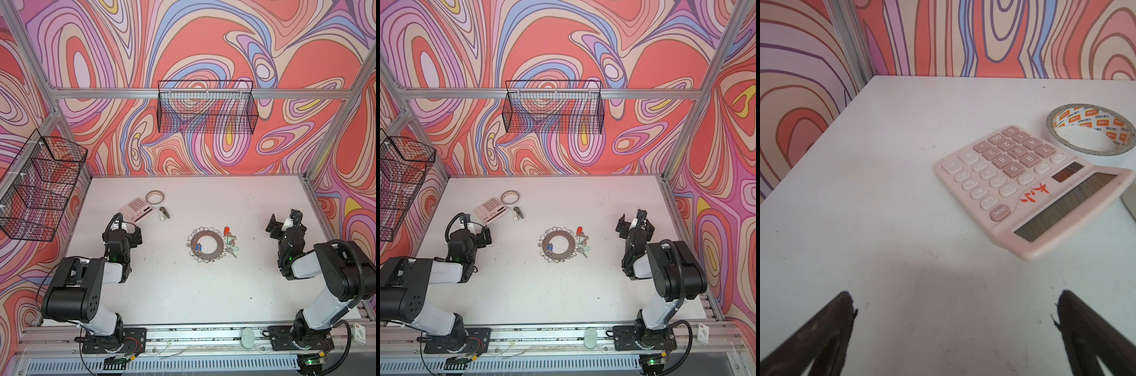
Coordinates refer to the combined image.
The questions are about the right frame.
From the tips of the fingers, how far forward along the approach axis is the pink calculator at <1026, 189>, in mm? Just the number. 102
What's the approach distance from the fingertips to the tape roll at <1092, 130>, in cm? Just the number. 19.8
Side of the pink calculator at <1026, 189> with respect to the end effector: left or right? right
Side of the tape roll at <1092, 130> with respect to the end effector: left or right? right
